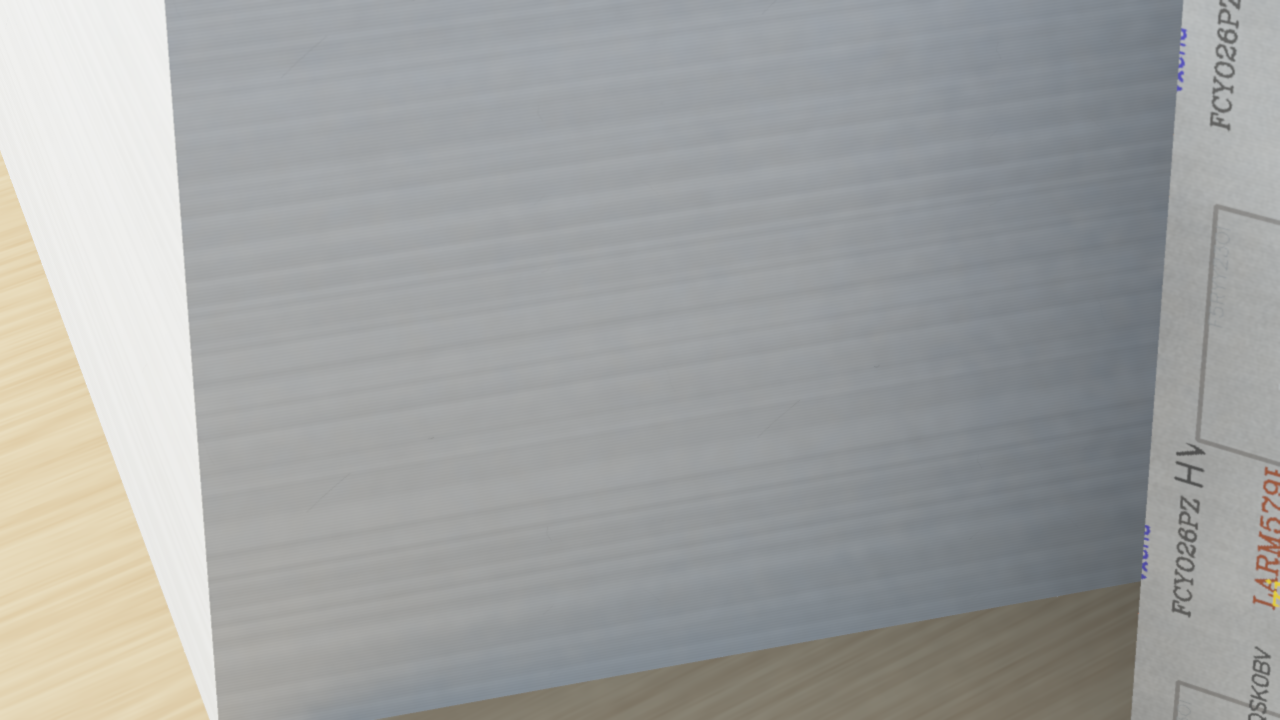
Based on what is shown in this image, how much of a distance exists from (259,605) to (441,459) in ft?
0.140

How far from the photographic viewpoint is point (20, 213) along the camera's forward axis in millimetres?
862

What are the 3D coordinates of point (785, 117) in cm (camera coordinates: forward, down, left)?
(64.3, -4.3, -2.6)

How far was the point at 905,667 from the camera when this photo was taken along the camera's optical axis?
0.691 m

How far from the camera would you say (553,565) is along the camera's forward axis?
67.3cm

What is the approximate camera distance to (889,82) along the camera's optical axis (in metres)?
0.646

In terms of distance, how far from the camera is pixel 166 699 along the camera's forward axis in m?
0.683

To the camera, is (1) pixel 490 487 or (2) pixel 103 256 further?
(2) pixel 103 256

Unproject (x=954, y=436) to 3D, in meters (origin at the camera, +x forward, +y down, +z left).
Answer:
(0.687, 0.015, -0.060)

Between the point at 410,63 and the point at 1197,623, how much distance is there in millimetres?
168

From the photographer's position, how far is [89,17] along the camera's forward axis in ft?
2.267

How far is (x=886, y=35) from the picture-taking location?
2.104 feet

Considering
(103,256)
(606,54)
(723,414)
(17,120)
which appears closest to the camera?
(606,54)

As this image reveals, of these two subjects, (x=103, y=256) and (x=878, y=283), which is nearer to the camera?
(x=878, y=283)

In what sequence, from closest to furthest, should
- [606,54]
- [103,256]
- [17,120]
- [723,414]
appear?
[606,54] → [723,414] → [103,256] → [17,120]

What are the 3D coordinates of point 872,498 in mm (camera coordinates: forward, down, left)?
(688, 26, -44)

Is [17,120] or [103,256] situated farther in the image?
[17,120]

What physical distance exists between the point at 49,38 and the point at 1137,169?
0.235 m

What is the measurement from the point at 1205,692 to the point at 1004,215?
0.313 ft

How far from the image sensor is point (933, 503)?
69.3cm

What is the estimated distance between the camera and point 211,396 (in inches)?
24.96

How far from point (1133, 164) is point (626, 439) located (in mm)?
107

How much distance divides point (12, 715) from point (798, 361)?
0.162 m
